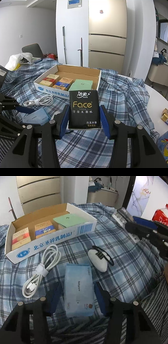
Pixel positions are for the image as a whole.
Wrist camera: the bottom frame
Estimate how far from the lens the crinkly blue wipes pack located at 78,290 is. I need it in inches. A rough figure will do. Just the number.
4
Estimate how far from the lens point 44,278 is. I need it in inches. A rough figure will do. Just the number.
5
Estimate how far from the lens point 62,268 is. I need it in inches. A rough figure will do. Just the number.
6
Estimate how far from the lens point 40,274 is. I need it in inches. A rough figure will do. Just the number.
5
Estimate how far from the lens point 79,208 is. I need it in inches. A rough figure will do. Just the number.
9
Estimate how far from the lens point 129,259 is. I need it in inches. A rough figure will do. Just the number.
7
